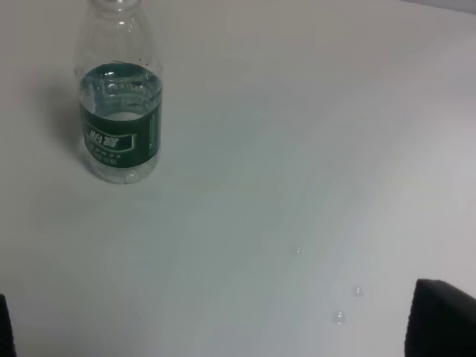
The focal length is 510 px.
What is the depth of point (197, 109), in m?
0.462
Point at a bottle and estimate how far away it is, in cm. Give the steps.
Location: (118, 71)
Edges: (79, 92), (161, 90)
Span in pixels = sqrt((161 - 79)^2 + (92 - 90)^2) = 82 px
Actual span ≈ 5.4 cm
Depth = focal length * actual span / span in pixels = 510 * 5.4 / 82 = 33.6 cm
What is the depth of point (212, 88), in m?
0.482
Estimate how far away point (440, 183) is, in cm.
44.3
